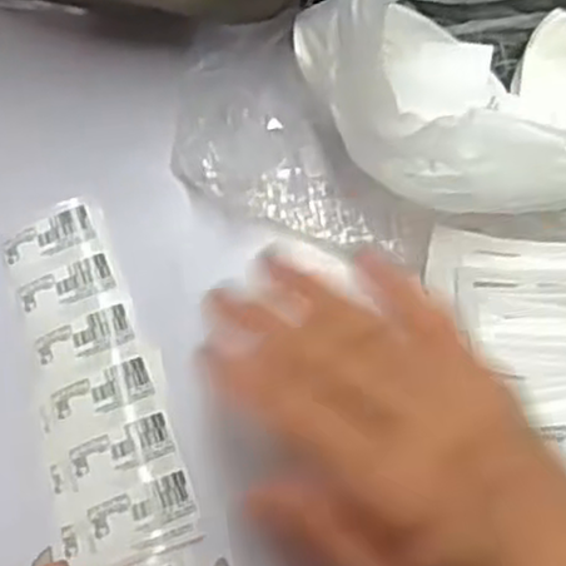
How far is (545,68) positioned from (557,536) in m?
0.198

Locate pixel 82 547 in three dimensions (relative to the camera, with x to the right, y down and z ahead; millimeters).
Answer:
(-81, 106, 387)

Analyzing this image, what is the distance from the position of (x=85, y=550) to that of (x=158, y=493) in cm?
3.6

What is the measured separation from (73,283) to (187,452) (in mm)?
89

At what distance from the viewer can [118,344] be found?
1.346ft

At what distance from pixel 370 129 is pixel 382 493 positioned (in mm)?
139

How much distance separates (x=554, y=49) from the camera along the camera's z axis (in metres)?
0.391

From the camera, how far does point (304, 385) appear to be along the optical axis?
306 mm

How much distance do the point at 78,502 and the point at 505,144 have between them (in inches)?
8.89

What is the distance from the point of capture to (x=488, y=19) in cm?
41.7

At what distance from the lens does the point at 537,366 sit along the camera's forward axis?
0.397m

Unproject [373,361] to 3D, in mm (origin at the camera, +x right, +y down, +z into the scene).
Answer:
(29, 25, 308)

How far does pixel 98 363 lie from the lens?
0.407m

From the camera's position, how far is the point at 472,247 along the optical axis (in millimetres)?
405

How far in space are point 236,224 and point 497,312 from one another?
0.122 meters

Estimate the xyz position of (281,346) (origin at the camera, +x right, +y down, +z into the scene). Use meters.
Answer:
(-0.001, 0.021, 0.318)

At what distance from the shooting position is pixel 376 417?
0.298 meters

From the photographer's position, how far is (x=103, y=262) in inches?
16.52
